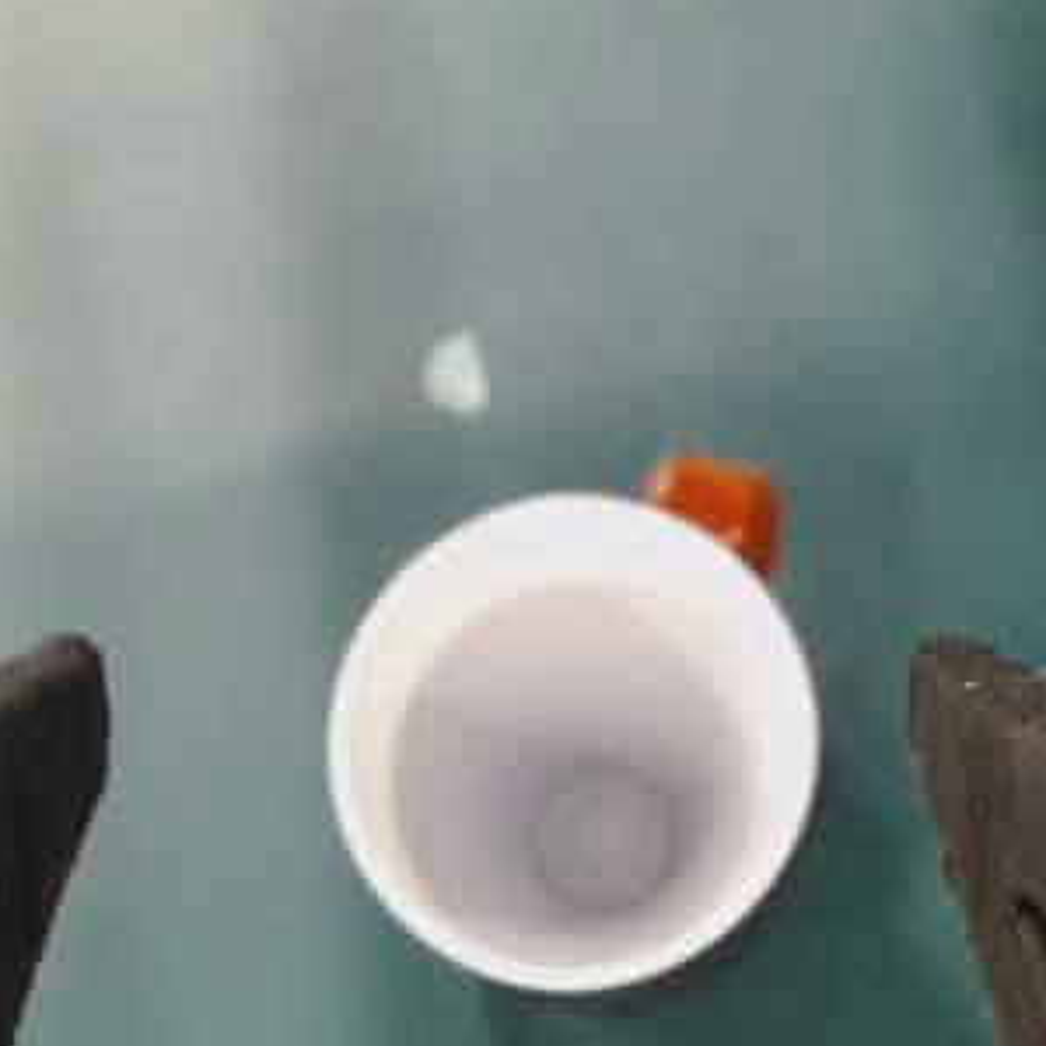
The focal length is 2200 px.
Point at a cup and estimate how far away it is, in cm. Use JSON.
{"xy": [571, 718], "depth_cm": 40.8}
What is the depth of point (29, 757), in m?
0.110
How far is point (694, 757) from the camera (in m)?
0.404
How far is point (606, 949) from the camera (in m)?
0.360
